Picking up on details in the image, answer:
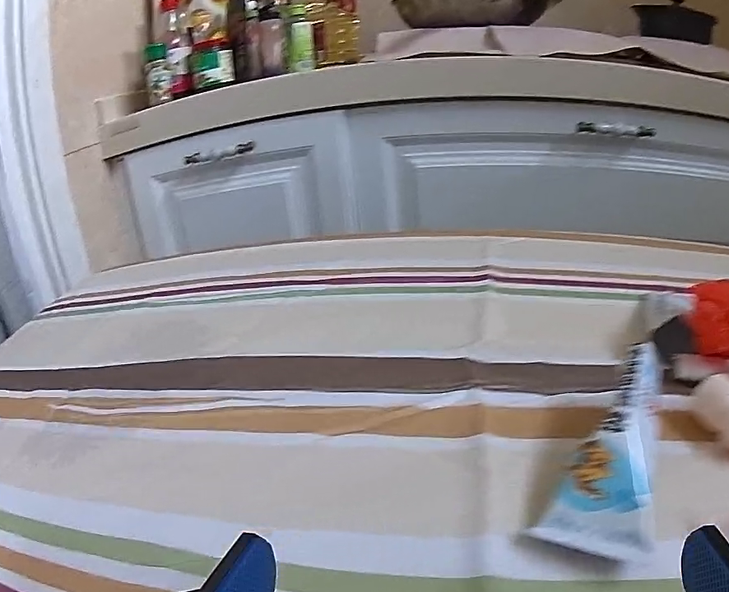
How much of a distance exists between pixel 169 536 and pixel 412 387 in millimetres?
141

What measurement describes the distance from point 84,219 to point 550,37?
30.81 inches

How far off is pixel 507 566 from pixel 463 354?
14.4cm

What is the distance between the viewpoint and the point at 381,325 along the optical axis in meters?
0.325

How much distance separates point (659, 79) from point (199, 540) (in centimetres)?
77.5

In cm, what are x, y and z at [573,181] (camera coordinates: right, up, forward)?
(30.8, 18.6, 71.3)

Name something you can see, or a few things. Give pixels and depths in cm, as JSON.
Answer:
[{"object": "striped tablecloth", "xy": [224, 438], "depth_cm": 24.1}, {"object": "black pot", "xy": [672, 19], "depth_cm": 77.5}, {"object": "light blue pouch", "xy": [598, 496], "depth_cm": 15.2}, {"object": "wok", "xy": [471, 2], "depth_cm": 78.8}]

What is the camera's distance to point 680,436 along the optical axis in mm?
192

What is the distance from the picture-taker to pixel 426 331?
1.019 feet

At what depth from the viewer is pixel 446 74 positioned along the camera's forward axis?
0.666 m

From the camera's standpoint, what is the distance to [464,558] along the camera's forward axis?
0.512 feet

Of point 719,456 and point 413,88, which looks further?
point 413,88

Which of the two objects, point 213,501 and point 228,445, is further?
point 228,445

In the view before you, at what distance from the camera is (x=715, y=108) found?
0.603m

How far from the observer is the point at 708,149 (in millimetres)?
643

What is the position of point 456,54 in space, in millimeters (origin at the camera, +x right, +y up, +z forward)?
(116, 368, 692)

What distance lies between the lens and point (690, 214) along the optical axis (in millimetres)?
695

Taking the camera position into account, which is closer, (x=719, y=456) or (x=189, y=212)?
(x=719, y=456)
